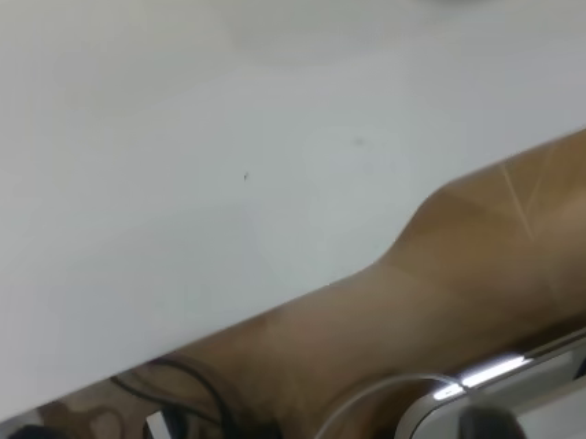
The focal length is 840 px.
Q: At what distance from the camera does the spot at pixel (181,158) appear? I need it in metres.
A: Approx. 0.426 m.
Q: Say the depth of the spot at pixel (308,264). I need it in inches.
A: Approx. 16.7 in.
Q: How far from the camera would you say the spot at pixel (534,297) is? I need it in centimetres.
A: Approx. 124.2 cm.
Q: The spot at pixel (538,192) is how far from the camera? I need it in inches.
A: Approx. 49.5 in.
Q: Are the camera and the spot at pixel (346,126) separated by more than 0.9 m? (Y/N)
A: N.
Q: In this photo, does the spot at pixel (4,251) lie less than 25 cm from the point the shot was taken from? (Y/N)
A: N.
